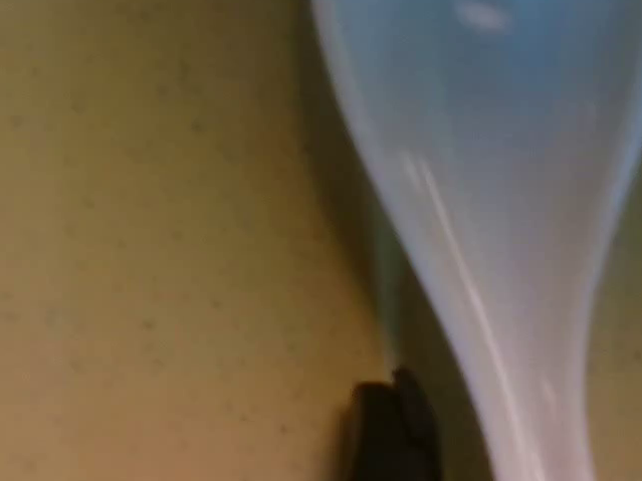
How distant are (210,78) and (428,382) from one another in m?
0.05

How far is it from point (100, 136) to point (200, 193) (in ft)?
0.05

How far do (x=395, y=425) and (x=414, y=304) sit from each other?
2.1 centimetres

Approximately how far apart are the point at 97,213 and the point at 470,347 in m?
0.05

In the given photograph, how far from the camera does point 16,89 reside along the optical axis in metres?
0.11

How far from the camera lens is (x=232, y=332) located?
0.12m

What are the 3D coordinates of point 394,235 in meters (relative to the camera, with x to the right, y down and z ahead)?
(0.009, -0.001, 0.117)

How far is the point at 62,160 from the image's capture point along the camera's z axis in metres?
0.11

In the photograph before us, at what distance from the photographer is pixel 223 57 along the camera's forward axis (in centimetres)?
10.9

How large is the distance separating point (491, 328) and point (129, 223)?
0.05 metres

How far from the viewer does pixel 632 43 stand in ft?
0.39

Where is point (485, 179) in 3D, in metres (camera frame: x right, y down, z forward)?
(0.021, -0.008, 0.119)

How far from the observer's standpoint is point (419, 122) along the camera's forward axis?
0.12 m

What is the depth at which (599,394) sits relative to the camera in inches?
5.15

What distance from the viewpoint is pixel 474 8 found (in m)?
0.12

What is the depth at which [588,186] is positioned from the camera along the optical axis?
0.399ft

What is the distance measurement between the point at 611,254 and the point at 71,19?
7.6 cm

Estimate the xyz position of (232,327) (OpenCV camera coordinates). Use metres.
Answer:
(-0.011, 0.011, 0.116)
